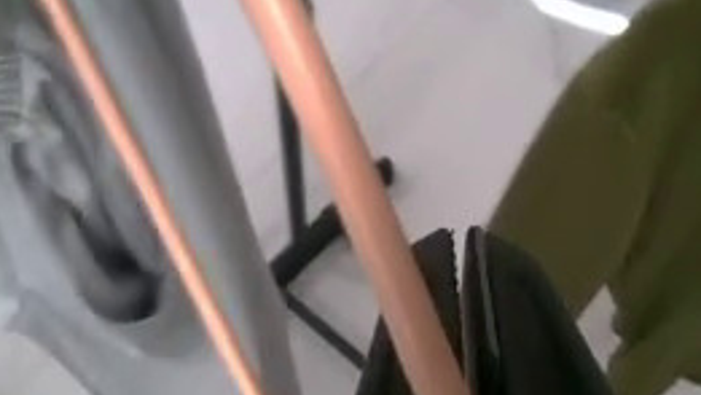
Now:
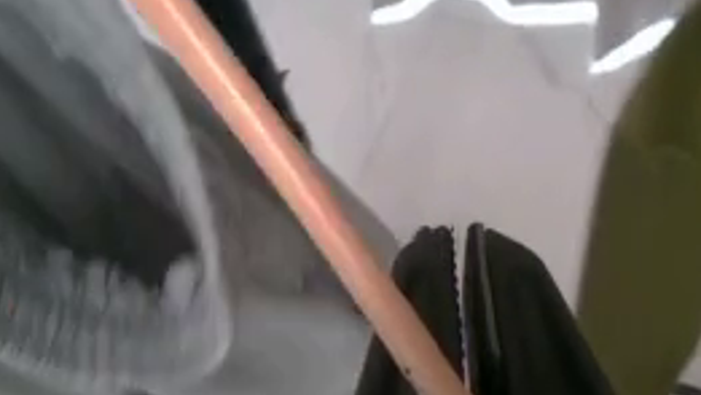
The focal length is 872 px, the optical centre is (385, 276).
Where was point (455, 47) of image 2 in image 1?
[484, 8]
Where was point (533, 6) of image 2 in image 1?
[568, 2]
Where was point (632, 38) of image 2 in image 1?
hidden
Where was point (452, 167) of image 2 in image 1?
[434, 117]
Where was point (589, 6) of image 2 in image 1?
[618, 23]
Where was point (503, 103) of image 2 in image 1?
[505, 78]
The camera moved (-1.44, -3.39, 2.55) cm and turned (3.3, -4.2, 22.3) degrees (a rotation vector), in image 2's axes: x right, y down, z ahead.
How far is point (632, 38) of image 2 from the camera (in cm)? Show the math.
Match in image 1: hidden, so can't triangulate
Depth ≈ 138.6 cm
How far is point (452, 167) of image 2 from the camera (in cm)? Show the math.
Match in image 1: (434, 117)
Lens distortion: small
Corrected for the turn = (434, 117) rotated by (-3.3, 4.2, -22.3) degrees = (442, 148)
Shift in y = 148 − 167 = -19 px
Pixels from centre = 148 − 276 = -128 px
Depth = (focal length × move down − pixels from centre × move ahead) ÷ shift = (872 × (-3.39) − (-128) × 2.55) ÷ (-19) = (-2956.08 − (-326.4)) ÷ (-19) = -2629.68 ÷ (-19) = 138.4 cm
